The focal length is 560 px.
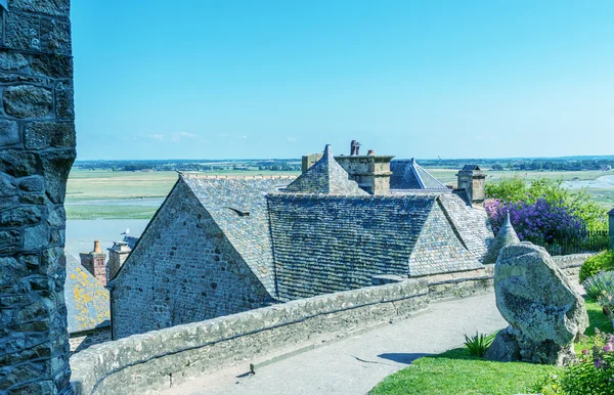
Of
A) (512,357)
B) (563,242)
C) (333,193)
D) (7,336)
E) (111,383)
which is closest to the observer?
(7,336)

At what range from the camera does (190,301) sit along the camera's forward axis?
16625 millimetres

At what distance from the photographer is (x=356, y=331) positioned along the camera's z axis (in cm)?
1307

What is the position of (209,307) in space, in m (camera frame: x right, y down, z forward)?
(-2.81, 3.16, 16.19)

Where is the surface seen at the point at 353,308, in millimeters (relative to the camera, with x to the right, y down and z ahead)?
(1079, 2573, 13062)

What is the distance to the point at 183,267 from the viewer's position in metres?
17.0

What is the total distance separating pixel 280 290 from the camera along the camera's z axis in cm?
1546

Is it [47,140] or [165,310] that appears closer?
[47,140]

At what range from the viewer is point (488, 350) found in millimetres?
10617

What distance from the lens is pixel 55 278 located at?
4.99 meters

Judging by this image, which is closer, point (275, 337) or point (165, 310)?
point (275, 337)

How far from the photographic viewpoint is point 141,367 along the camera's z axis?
9227mm

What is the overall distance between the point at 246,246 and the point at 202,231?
1458 millimetres

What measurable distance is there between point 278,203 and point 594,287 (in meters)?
9.92

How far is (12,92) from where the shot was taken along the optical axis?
15.4 feet

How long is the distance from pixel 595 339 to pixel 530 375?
123cm

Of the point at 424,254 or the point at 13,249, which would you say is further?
the point at 424,254

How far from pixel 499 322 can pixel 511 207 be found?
14.8 meters

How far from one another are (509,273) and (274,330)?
15.4 feet

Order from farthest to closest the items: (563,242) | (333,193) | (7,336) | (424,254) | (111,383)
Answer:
(563,242) > (333,193) > (424,254) > (111,383) > (7,336)

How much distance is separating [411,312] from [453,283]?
2.33m

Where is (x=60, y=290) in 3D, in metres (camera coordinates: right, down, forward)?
(-2.23, 0.84, 5.11)

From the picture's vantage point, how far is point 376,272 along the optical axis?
50.5 ft
